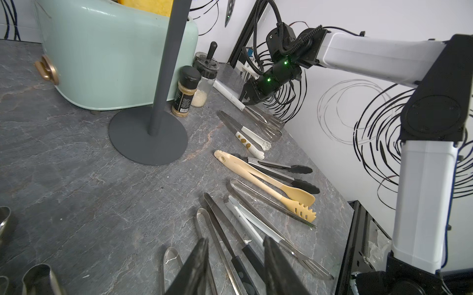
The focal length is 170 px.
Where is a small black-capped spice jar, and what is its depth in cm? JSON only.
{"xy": [189, 77], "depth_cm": 32.3}
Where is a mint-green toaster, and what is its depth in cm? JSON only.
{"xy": [104, 39], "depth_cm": 21.9}
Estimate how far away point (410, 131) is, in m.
0.238
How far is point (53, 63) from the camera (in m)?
0.236
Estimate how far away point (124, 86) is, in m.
0.280
